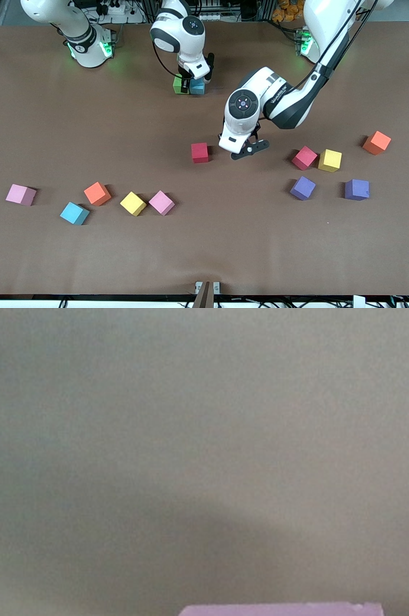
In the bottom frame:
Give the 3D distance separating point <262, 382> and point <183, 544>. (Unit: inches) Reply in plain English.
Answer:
Taking depth into account, point <262, 382> and point <183, 544> are 3.5 inches apart.
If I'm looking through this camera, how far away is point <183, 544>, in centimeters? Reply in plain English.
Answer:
The camera is separated from point <183, 544> by 28.4 centimeters.
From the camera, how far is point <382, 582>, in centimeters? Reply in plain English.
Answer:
The z-distance from the camera to point <382, 582> is 25.6 centimeters.
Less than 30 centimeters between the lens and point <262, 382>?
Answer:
yes
